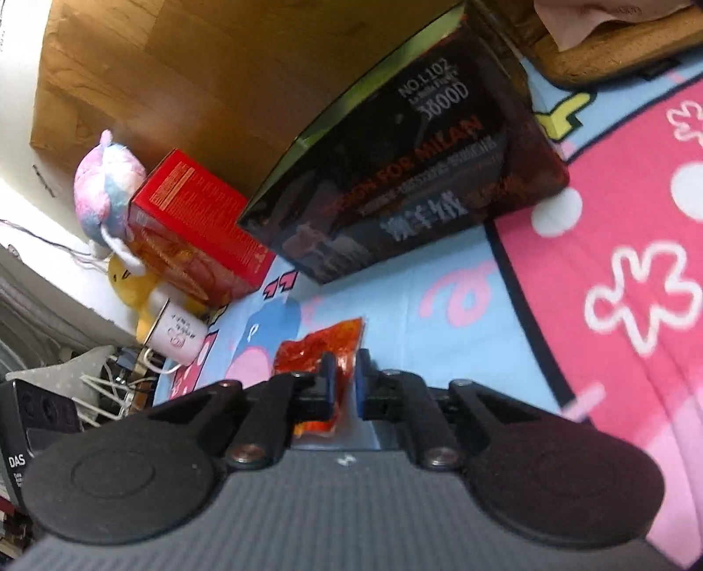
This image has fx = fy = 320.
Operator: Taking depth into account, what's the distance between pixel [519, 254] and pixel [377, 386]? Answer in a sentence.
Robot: I'd say 81 millimeters.
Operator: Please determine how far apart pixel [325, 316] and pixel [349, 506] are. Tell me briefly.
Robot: Approximately 185 millimeters.
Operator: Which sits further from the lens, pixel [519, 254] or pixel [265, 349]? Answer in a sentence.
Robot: I think pixel [265, 349].
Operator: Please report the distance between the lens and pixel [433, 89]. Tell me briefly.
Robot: Depth: 104 millimeters.
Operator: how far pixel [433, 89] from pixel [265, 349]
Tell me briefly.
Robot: About 239 millimeters, straight-line.
